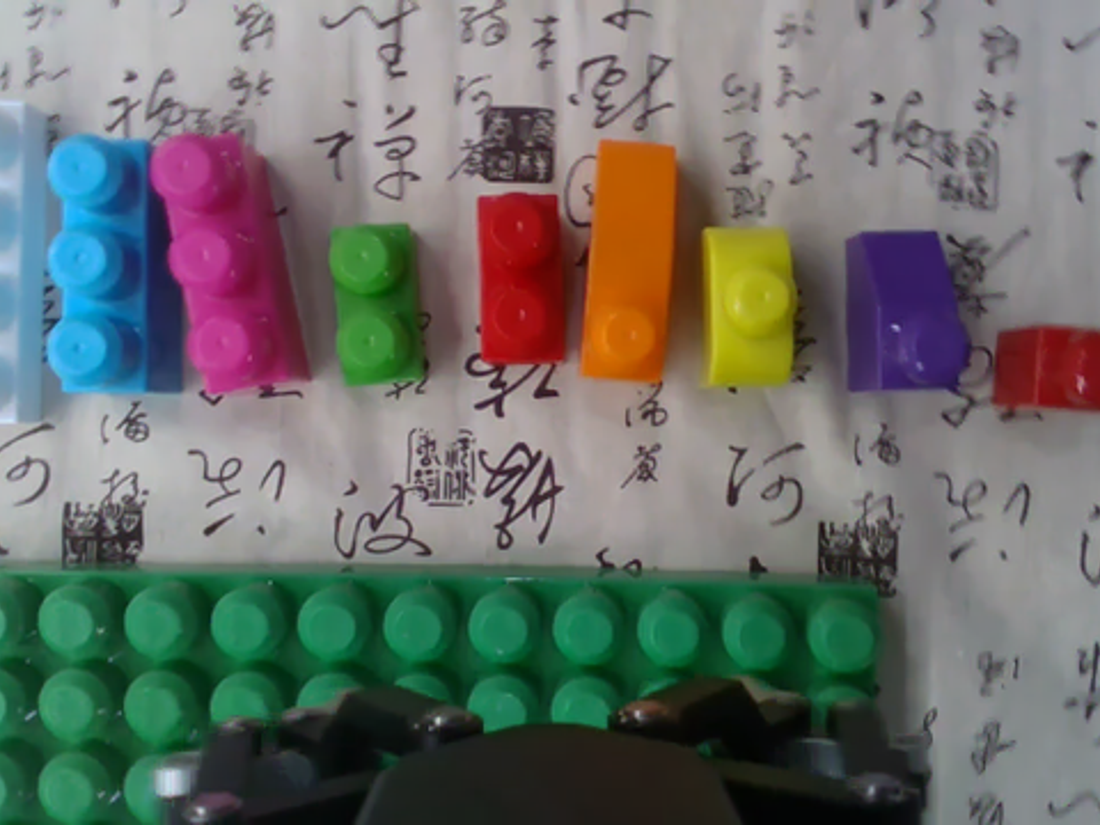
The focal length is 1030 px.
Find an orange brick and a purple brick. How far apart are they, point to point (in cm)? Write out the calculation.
Orange brick: pixel (631, 253), depth ≈ 38.3 cm
Purple brick: pixel (906, 328), depth ≈ 37.2 cm
Gap across the image ≈ 10.2 cm
Depth gap = 38.3 − 37.2 = 1.1 cm
Distance = √(gap across the image² + depth gap²) = √(10.2² + 1.1²) = 10.3 cm
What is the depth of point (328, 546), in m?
0.413
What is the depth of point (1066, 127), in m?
0.422
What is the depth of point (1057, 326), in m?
0.389
